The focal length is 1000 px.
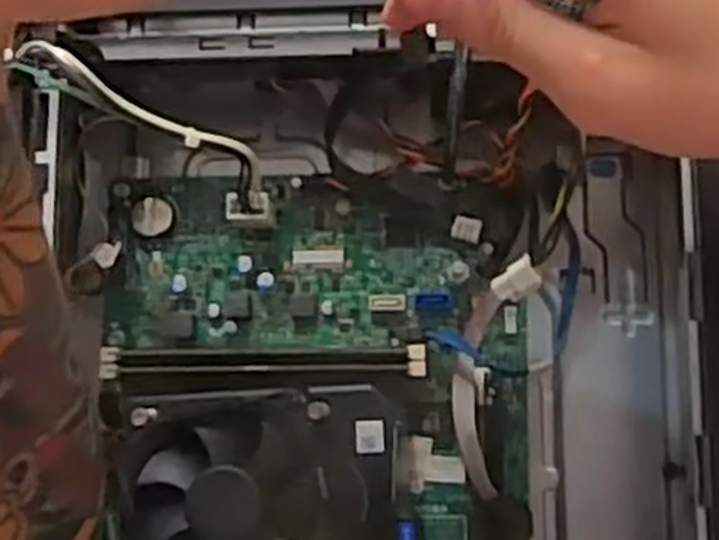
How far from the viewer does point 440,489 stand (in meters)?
0.462

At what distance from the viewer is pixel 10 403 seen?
28.4cm

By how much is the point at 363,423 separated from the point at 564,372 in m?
0.104

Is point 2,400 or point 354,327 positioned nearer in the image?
point 2,400

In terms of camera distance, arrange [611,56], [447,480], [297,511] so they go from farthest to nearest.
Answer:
[447,480]
[297,511]
[611,56]

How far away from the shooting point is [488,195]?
471 millimetres

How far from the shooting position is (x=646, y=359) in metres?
0.461

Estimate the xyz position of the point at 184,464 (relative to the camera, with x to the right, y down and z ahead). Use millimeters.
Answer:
(-73, 82, 422)

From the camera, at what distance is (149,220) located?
0.491 metres

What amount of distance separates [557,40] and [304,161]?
239 mm

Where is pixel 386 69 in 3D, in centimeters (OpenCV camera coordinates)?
(1.3, -9.5, 48.0)

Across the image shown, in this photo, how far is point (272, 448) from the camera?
0.417 metres

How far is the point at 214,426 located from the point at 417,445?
99 mm

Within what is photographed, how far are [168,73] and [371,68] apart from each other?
0.103 metres

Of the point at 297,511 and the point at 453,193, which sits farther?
the point at 453,193

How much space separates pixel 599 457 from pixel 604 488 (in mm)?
14

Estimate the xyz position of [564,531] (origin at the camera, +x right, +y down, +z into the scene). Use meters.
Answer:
(0.095, 0.121, 0.462)

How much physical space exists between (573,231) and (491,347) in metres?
0.067

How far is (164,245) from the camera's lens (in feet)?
1.610

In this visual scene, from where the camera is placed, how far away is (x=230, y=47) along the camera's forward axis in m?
0.433

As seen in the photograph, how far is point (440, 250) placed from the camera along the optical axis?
1.562 feet

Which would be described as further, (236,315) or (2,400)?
(236,315)

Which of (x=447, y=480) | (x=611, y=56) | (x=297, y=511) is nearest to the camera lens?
(x=611, y=56)
